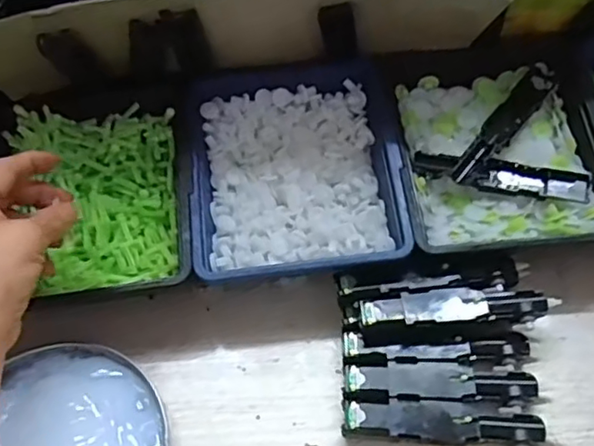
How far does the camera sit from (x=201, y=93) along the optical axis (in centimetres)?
45.5

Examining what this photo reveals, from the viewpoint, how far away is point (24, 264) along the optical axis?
1.045 feet

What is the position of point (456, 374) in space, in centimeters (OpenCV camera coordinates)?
(10.1, 9.6, 38.4)

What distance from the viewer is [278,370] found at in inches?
16.20

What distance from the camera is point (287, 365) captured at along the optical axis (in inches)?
16.26

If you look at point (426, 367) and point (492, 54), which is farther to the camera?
point (492, 54)

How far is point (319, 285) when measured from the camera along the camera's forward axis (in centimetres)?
44.7

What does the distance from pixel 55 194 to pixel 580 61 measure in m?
0.389

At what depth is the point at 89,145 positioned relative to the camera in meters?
0.449

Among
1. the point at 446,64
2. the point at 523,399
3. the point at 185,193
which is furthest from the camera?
the point at 446,64

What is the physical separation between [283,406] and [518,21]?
32.7 cm

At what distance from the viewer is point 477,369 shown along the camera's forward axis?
15.35 inches

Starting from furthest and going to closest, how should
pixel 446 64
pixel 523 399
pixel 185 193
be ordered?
pixel 446 64
pixel 185 193
pixel 523 399

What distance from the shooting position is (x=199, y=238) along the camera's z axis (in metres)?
0.406

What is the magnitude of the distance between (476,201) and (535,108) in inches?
3.47

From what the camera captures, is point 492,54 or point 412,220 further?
point 492,54

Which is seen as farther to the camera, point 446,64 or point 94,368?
point 446,64

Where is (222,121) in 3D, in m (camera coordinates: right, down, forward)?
(-0.056, -0.076, 0.455)

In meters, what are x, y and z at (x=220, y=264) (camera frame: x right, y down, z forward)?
(-0.052, 0.028, 0.409)

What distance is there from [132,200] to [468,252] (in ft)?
0.789

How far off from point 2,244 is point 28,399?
13.3cm

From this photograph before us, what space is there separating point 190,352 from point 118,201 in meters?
0.123

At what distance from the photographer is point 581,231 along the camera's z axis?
1.320 ft
